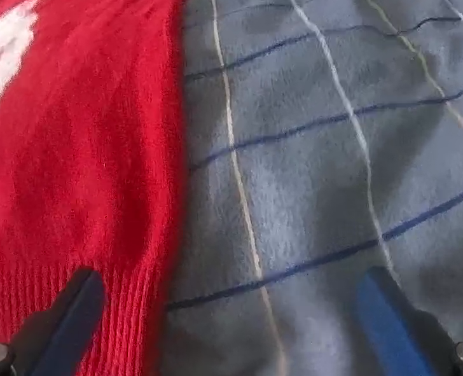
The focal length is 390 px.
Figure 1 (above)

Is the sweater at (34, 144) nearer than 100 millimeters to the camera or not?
no
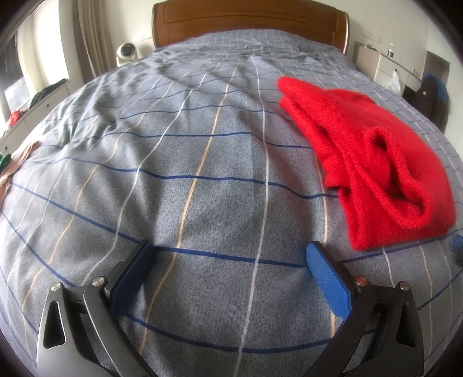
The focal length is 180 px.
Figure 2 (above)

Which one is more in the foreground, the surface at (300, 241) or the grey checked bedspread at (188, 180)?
surface at (300, 241)
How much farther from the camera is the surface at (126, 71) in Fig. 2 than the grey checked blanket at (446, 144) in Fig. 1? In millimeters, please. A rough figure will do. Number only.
310
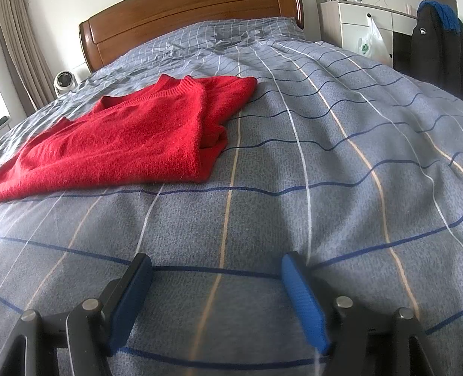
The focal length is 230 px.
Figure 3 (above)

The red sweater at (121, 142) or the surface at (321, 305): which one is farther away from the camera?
red sweater at (121, 142)
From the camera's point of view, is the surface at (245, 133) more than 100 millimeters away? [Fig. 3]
yes
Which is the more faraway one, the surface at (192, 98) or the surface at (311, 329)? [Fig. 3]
surface at (192, 98)
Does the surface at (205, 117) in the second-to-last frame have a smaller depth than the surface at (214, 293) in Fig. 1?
no
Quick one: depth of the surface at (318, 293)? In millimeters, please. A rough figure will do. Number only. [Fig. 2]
74
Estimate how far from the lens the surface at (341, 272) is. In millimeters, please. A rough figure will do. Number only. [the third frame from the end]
127
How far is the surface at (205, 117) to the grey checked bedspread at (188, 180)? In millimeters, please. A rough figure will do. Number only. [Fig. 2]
87
